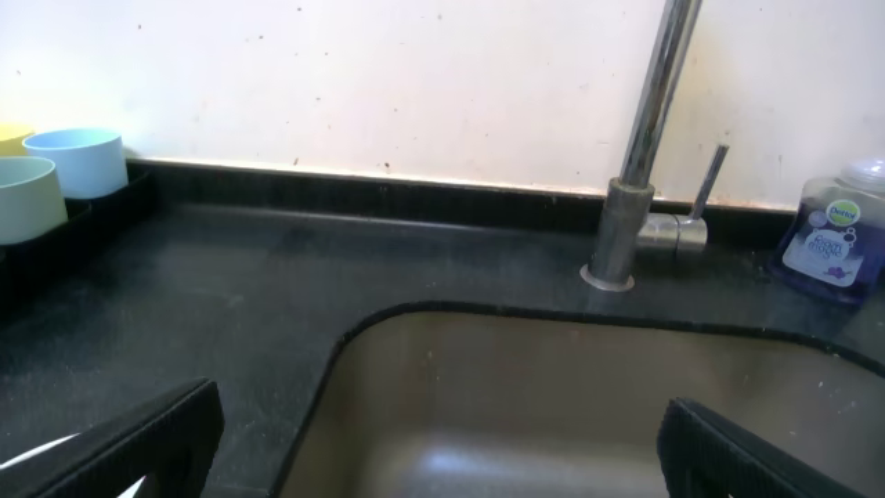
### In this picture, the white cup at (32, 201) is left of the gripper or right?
left

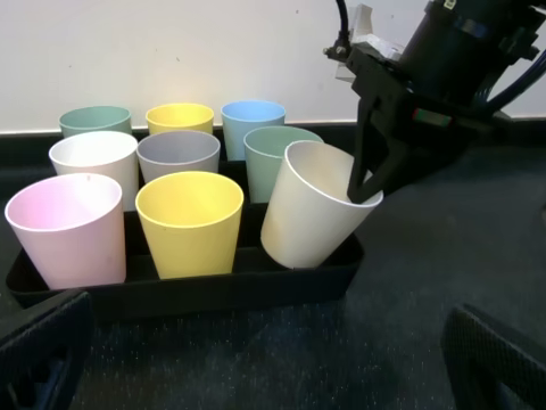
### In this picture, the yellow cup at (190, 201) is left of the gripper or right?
left

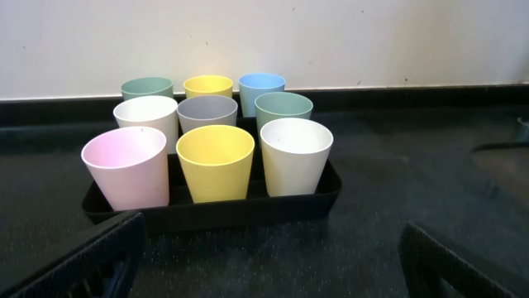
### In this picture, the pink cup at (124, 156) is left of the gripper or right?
left

